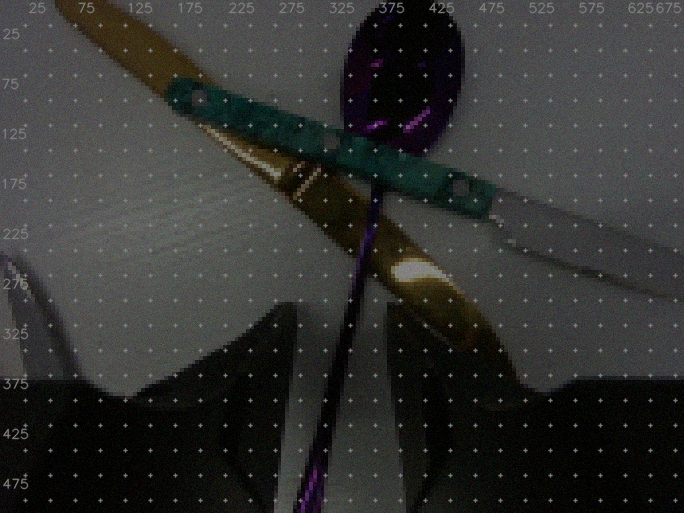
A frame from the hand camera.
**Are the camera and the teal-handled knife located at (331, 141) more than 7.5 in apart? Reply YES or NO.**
NO

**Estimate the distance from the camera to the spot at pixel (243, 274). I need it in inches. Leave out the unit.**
6.0

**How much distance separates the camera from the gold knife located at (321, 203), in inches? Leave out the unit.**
5.8

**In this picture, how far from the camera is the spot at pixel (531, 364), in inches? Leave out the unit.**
5.9

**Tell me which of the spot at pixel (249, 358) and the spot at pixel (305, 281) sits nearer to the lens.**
spot at pixel (249, 358)

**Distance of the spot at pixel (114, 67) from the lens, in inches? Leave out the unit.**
6.0

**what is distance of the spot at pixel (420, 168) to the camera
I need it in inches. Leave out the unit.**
5.5

